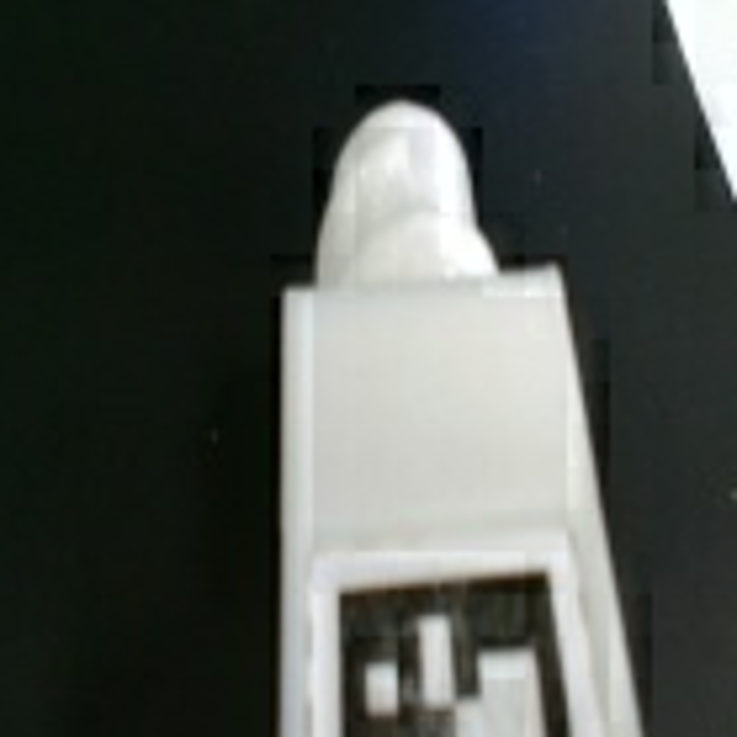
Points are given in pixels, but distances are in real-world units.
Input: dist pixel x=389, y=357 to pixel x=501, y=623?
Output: 0.018 meters.
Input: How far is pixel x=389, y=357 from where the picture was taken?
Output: 0.078 meters.
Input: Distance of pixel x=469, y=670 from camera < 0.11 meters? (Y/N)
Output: Y.
